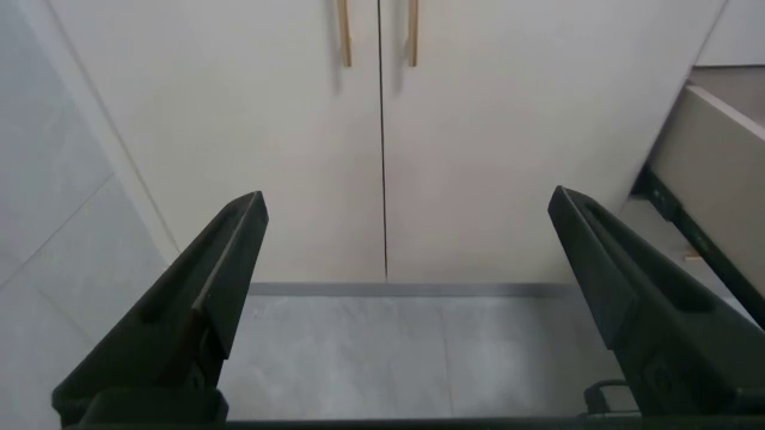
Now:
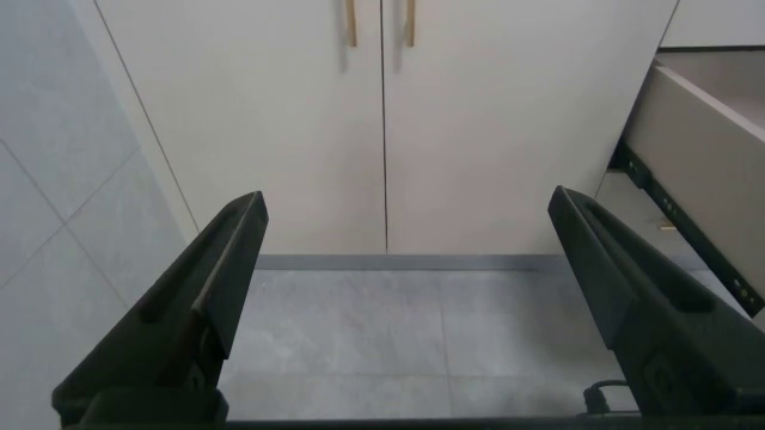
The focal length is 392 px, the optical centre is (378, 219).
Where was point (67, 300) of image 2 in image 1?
[24, 354]
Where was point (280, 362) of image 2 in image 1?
[271, 400]
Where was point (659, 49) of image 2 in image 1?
[693, 67]
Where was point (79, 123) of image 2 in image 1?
[38, 153]
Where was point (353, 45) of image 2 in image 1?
[347, 66]
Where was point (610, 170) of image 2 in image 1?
[632, 196]
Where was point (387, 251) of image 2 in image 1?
[387, 278]
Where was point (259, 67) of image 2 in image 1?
[243, 88]
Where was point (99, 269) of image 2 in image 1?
[65, 313]
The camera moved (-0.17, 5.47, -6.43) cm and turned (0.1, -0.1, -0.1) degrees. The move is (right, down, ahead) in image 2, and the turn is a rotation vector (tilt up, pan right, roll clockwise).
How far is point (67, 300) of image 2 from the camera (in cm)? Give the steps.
Match in image 1: (24, 354)
Lens distortion: small
Corrected for the turn = (24, 354) rotated by (-0.1, 0.1, 0.1) degrees = (25, 354)
Disparity in y = 354 - 300 = 54 px
Pixels from centre = 354 - 219 = 135 px
Depth = (focal length * move down - pixels from centre * move ahead) / disparity = (392 * 5.47 - 135 * (-6.43)) / 54 = (2144.24 - (-868.05)) / 54 = 3012.29 / 54 = 55.8 cm
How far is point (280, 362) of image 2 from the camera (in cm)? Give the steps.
Match in image 1: (271, 400)
Lens distortion: small
Corrected for the turn = (271, 400) rotated by (-0.1, 0.1, 0.1) degrees = (271, 401)
Disparity in y = 401 - 362 = 39 px
Pixels from centre = 401 - 219 = 182 px
Depth = (focal length * move down - pixels from centre * move ahead) / disparity = (392 * 5.47 - 182 * (-6.43)) / 39 = (2144.24 - (-1170.26)) / 39 = 3314.5 / 39 = 85.0 cm
